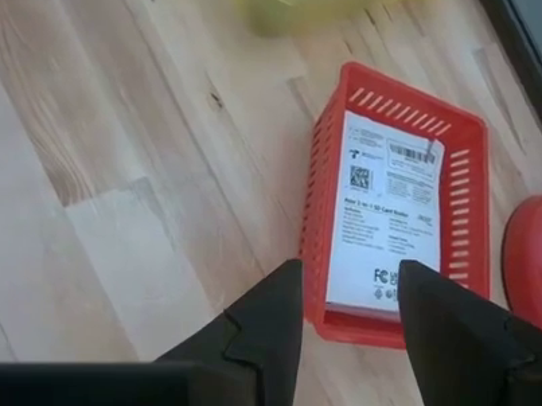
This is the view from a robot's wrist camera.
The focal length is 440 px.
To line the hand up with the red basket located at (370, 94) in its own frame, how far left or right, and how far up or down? right 2.5 centimeters, then up 2.2 centimeters
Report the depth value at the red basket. 26.3 centimeters
